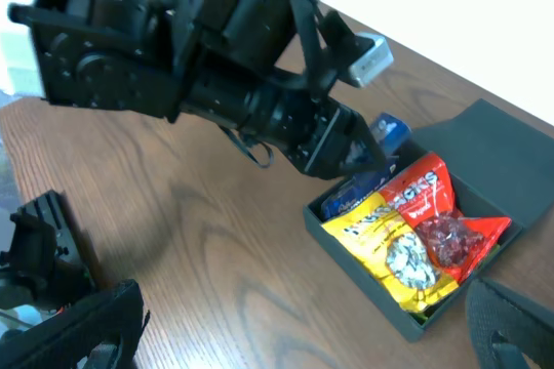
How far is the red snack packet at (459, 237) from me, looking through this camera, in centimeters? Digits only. 41
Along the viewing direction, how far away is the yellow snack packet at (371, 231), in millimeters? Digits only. 409
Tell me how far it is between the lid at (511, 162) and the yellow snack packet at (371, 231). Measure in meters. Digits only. 0.30
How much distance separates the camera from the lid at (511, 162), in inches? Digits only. 21
